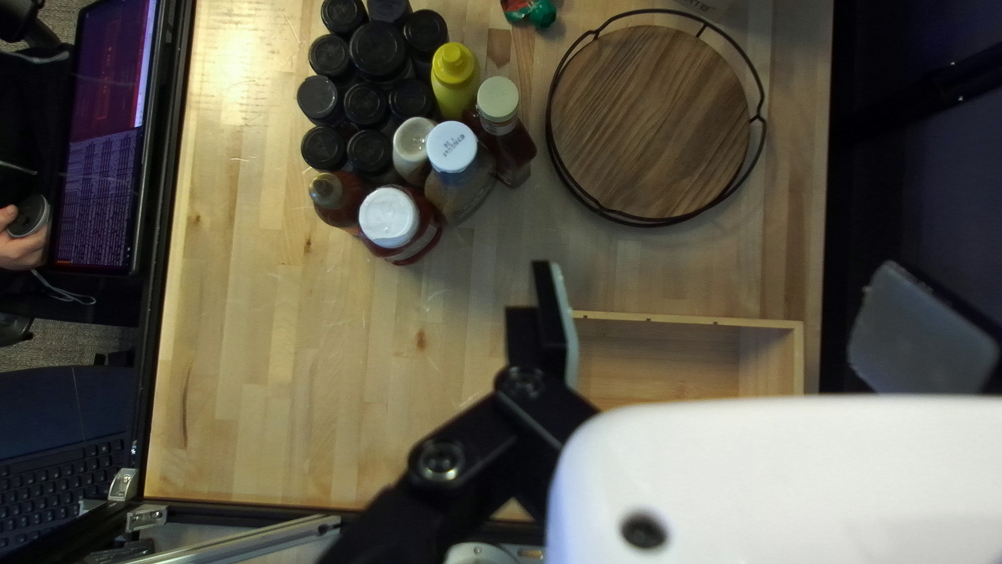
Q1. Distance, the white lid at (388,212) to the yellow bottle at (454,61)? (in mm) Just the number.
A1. 150

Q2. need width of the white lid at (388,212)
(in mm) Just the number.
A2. 54

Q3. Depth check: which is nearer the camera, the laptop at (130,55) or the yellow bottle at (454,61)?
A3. yellow bottle

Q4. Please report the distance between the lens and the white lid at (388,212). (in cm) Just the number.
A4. 49.4

